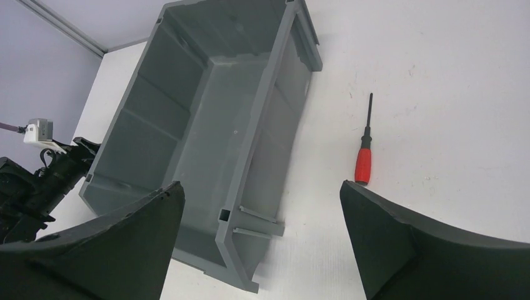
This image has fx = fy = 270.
Q: Lateral shift needed to align the end effector with the screwdriver? Answer in a sentence.
A: The side offset from the fingertips to the screwdriver works out to 0.154 m to the right.
Q: How far forward until the jaws are level with the screwdriver? Answer in a sentence.
A: Moving straight along its axis, the tool tip reaches the level of the screwdriver after 0.163 m.
